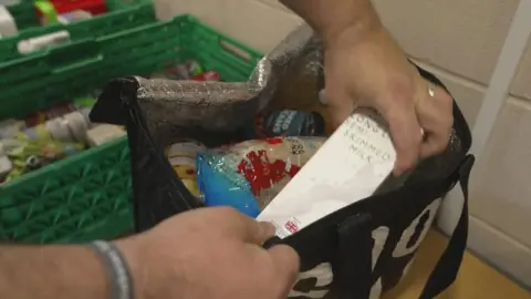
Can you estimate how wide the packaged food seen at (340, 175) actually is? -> approx. 3 inches
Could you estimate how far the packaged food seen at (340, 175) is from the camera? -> approx. 36 inches
